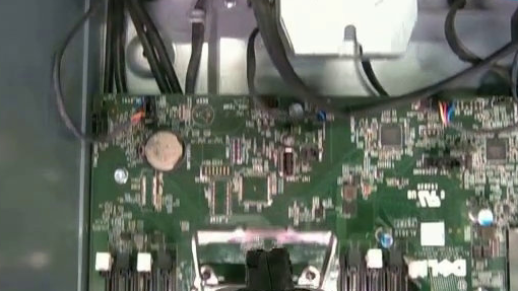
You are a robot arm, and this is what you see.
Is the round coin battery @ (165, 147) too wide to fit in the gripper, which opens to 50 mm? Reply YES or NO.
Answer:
NO.
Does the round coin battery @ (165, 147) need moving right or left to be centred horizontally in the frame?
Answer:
Right.
